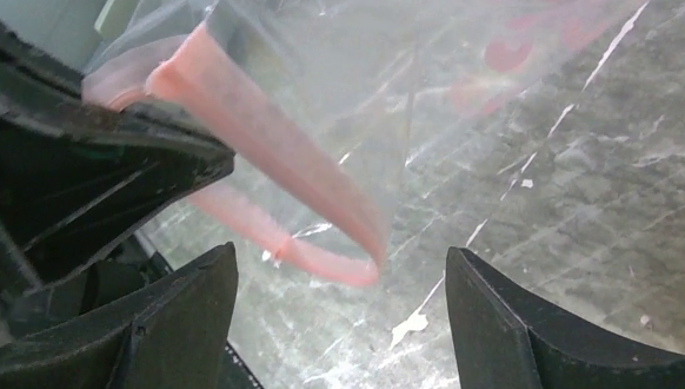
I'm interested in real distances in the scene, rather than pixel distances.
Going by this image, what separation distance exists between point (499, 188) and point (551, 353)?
0.999 ft

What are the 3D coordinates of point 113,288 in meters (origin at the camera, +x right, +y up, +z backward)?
(-0.204, -0.084, -0.462)

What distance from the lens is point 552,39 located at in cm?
36.9

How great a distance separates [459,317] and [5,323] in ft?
0.417

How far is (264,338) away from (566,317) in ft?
1.228

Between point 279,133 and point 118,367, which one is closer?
point 118,367

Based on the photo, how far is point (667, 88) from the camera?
0.321 meters

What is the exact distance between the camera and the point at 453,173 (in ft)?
1.255

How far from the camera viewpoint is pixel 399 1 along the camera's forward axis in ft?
1.469

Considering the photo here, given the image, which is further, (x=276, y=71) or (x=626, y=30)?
(x=276, y=71)

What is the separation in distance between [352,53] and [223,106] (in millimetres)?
364

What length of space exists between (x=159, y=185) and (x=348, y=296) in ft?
0.804

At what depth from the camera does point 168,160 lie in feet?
0.582

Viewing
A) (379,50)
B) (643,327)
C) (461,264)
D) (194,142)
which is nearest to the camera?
(461,264)

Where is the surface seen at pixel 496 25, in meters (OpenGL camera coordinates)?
(0.121, 0.132, -0.395)

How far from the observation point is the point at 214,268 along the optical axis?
5.07 inches

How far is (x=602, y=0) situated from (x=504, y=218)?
0.172 metres

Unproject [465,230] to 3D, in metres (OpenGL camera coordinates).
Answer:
(0.090, -0.026, -0.367)

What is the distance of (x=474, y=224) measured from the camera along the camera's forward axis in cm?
36.4

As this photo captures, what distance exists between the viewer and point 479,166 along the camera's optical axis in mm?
374

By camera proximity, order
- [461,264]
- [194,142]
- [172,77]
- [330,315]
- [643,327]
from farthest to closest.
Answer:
[330,315] > [643,327] > [194,142] > [461,264] > [172,77]

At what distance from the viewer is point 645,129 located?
322mm

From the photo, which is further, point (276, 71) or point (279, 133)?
point (276, 71)
